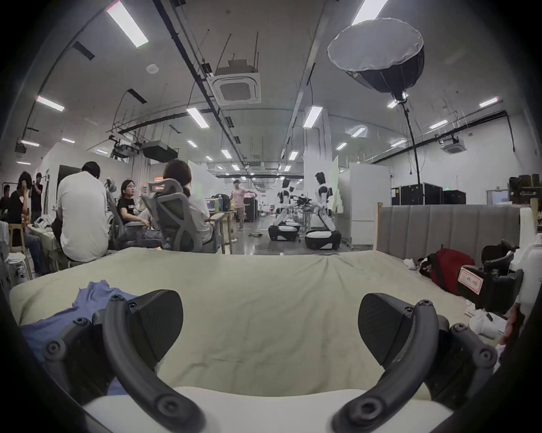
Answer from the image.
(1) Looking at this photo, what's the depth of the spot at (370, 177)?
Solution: 289 cm
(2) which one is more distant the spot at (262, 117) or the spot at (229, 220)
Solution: The spot at (262, 117)
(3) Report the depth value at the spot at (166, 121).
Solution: 512 cm
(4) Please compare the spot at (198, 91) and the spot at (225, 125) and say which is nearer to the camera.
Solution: The spot at (198, 91)
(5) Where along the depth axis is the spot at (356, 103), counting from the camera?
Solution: 440 cm
